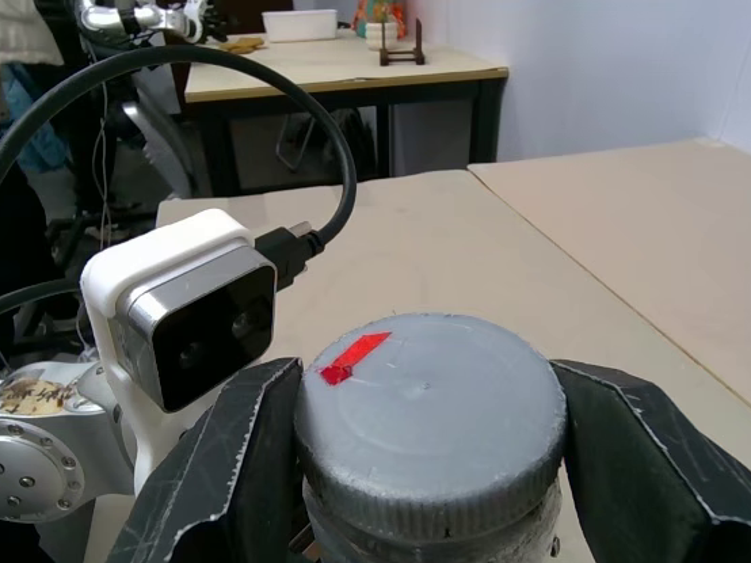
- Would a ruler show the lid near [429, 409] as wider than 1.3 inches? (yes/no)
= yes
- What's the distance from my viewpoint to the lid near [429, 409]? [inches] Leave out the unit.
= 3.5
